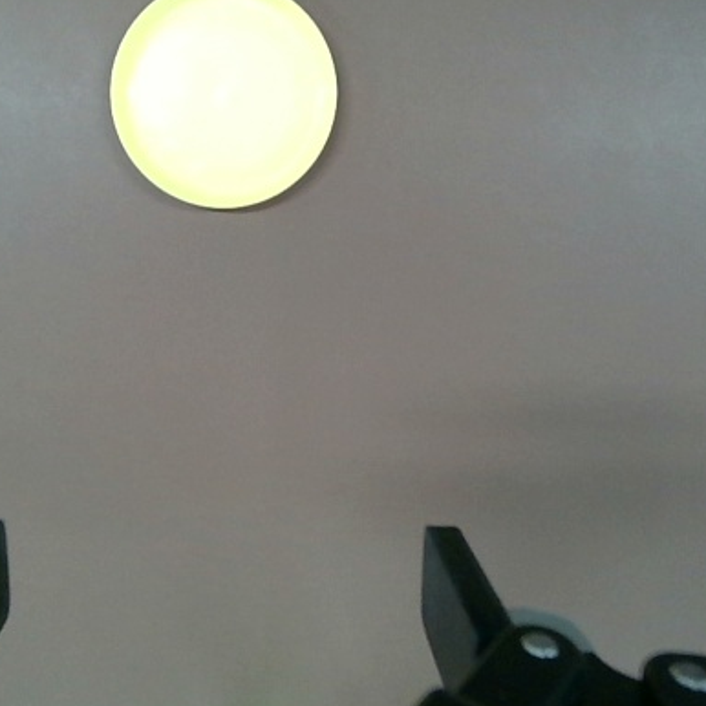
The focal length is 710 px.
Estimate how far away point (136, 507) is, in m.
0.64
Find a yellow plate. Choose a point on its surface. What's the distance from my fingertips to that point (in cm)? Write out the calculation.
Where the fingertips would meet: pixel (223, 544), depth ≈ 16.4 cm
Yellow plate: pixel (225, 92), depth ≈ 58.9 cm
Ahead = object depth − fingertip depth = 58.9 − 16.4 = 42.5 cm
Right of the fingertips ≈ -2.6 cm
Down from the fingertips ≈ -22.1 cm
Distance = √(ahead² + right² + down²) = √(42.5² + (-2.6)² + (-22.1)²) = 48.0 cm
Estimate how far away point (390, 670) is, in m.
0.65
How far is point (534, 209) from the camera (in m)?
0.59
